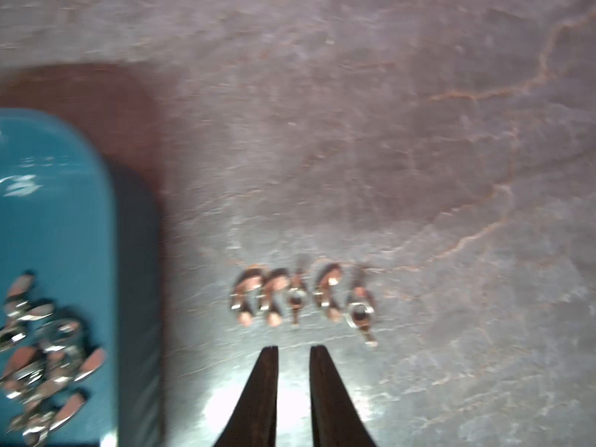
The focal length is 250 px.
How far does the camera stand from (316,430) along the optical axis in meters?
0.07

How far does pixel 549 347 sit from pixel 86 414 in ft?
1.07

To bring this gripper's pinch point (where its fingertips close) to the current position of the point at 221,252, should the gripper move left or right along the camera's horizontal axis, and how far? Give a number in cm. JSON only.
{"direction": "left", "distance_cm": 5.2}

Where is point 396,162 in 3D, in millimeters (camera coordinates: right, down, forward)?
(68, -40, 177)

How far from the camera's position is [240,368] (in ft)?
0.58

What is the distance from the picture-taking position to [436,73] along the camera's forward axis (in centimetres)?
17.7

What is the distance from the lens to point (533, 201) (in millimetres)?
176

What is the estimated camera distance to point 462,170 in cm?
17.7

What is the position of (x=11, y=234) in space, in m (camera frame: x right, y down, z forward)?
(-0.209, 0.007, 0.176)

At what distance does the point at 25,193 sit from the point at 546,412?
0.39m

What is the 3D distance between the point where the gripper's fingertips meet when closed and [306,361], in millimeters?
91

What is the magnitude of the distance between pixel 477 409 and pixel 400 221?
0.13 m

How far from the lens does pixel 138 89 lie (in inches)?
7.04

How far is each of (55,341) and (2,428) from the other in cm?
7.6

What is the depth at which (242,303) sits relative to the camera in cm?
17.7

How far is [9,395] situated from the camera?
0.552 ft

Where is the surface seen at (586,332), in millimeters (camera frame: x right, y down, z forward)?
(193, 68, 175)

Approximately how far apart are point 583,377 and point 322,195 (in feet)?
0.68

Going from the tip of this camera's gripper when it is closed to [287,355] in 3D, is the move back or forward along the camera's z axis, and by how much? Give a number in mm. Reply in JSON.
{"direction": "forward", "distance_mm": 81}

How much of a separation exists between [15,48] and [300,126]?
0.729ft

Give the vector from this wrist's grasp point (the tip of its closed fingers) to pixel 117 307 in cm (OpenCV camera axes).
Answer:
(-8.3, -1.2, 2.1)

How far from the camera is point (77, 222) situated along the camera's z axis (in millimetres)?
177
